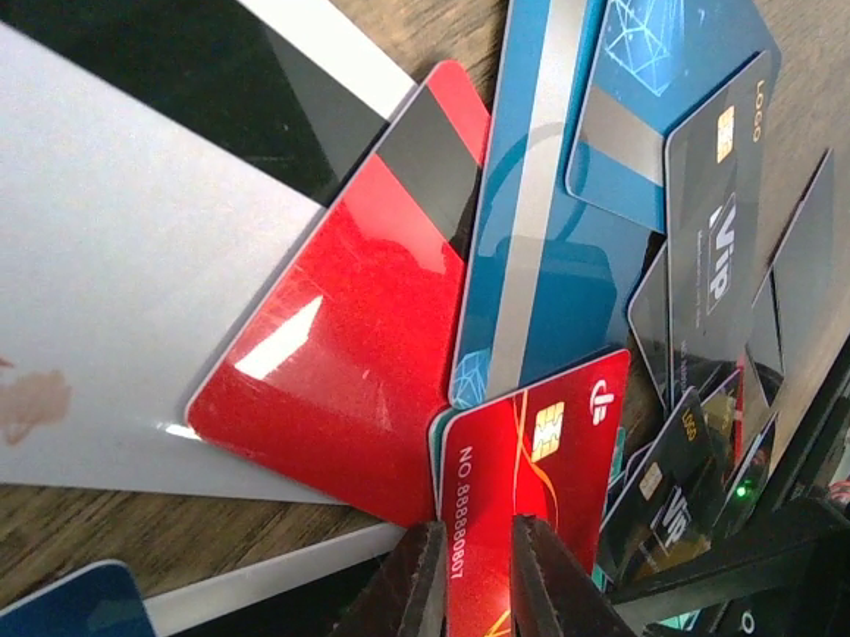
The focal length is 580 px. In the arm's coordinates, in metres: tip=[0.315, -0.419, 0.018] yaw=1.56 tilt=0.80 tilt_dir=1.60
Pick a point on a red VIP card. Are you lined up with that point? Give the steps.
Red VIP card: at (328, 391)
Going straight down, the gripper lands at: (457, 538)
Error right in the picture ~ -0.019 m
Error up in the picture ~ 0.036 m
Picture right, in the arm's axes = (cos(yaw), sin(yaw)) = (cos(1.56), sin(1.56)) = (0.011, 1.000)
Picture up, in the arm's axes = (-sin(yaw), cos(yaw)) = (-1.000, 0.011)
Move = error right * picture right + error up * picture up = -0.019 * (0.011, 1.000) + 0.036 * (-1.000, 0.011) = (-0.036, -0.019) m
New position = tip + move = (0.315, -0.419) + (-0.036, -0.019) = (0.279, -0.438) m
Distance to move = sqrt((-0.036)**2 + (-0.019)**2) = 0.041 m
Lined up (within 0.02 m)? 0.041 >= 0.02, so no
